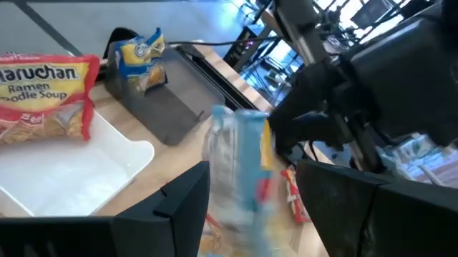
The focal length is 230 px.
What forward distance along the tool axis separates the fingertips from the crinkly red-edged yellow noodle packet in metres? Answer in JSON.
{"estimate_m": 0.160}
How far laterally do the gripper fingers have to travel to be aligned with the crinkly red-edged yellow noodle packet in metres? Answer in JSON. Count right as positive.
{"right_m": -0.215}
